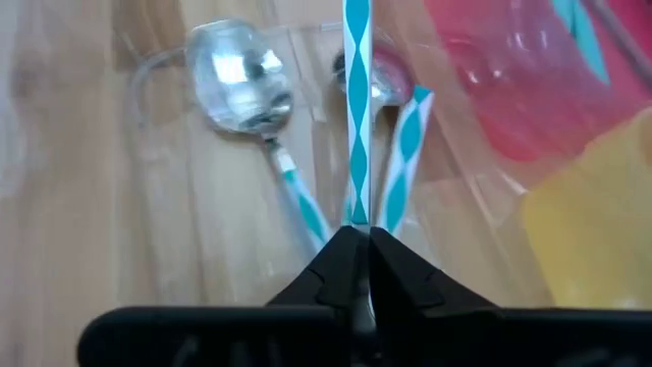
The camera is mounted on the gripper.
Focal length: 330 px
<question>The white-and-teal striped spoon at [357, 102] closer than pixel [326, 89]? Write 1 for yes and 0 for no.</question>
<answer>1</answer>
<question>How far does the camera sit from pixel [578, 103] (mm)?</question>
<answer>It's about 206 mm away.</answer>
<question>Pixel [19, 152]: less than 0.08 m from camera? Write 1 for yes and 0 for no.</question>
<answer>0</answer>
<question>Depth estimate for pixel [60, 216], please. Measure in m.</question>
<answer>That's 0.142 m.</answer>
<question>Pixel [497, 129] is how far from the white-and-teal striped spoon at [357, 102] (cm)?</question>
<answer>Looks like 11.2 cm.</answer>
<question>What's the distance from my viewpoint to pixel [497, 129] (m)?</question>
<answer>0.188 m, roughly.</answer>
